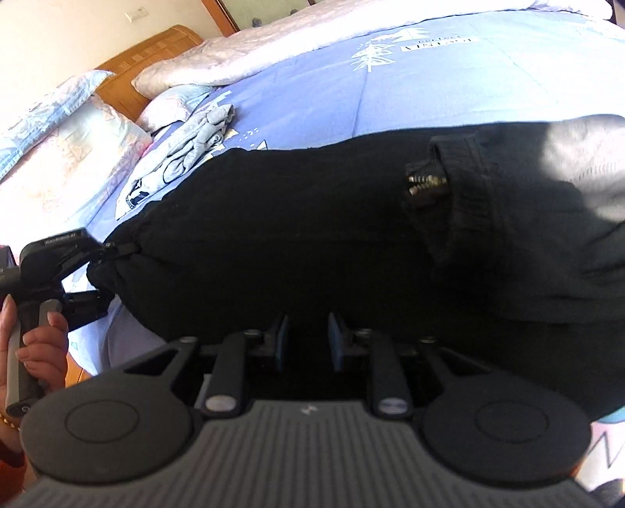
The spot at pixel 304,83 sits 53.1 centimeters from the camera.
The wooden headboard at 152,58 sits 114.1 centimeters from the camera.
The picture puts the spot at pixel 275,91 at a depth of 57.8 centimeters.
The spot at pixel 448,31 has a depth from the camera of 46.3 centimeters.
The camera is separated from the spot at pixel 77,119 by 61.5 centimeters.
The range from the camera to the spot at pixel 91,97 is 65.7 centimeters.
From where the picture was taken, the spot at pixel 383,32 is about 61.3 centimeters away.
